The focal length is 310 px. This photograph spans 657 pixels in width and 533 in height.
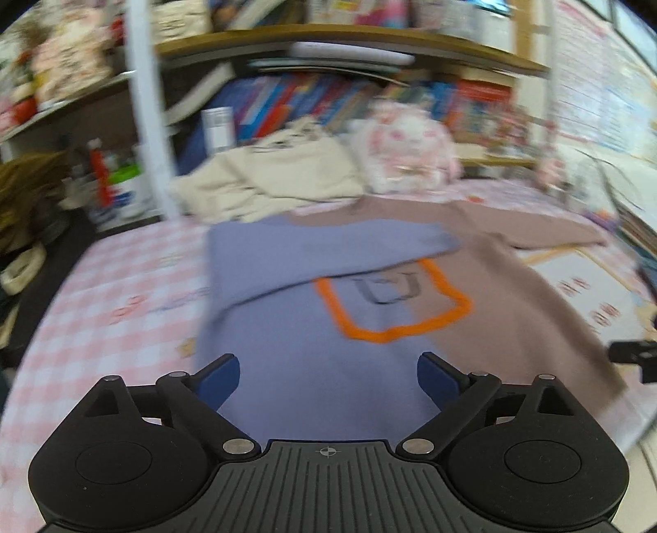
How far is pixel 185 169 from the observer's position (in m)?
0.54

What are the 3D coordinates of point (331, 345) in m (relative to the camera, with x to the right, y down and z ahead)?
(0.002, 0.054, 0.259)

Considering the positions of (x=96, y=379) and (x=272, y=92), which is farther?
(x=272, y=92)

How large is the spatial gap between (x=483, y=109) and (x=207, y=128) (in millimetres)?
640

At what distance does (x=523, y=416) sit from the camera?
2.51 inches

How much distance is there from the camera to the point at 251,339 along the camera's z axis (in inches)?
10.53

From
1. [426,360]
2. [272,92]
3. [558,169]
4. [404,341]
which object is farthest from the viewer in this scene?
[558,169]

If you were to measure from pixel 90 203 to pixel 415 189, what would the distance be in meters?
0.70

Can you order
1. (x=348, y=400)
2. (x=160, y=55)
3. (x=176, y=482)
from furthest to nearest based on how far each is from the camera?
1. (x=160, y=55)
2. (x=348, y=400)
3. (x=176, y=482)

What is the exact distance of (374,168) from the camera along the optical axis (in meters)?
0.53

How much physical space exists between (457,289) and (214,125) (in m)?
0.47

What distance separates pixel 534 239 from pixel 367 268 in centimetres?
28.2

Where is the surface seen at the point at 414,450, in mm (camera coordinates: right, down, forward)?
(19, 37, 58)

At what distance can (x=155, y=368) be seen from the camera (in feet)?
0.81

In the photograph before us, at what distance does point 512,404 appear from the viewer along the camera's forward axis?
79 mm

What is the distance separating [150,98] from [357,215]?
40.5 cm

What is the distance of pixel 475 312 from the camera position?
28.0cm

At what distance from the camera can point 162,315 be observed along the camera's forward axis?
30.6cm

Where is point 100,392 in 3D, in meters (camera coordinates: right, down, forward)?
(-0.072, 0.035, 0.072)

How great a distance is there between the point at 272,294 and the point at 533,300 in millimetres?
286

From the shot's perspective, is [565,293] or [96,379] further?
[565,293]

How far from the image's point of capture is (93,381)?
22.7 cm

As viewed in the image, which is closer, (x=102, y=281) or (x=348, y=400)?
(x=348, y=400)
